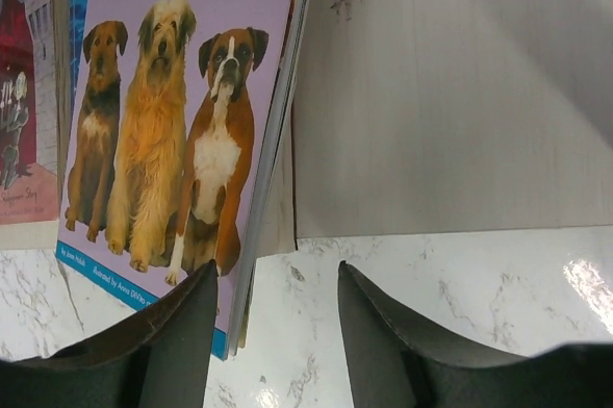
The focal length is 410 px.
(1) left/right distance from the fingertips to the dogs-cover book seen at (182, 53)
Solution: left 4.1 centimeters
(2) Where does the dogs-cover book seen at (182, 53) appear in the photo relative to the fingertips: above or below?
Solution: above
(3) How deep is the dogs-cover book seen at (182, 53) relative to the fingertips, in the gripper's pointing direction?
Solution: around 9.2 centimeters
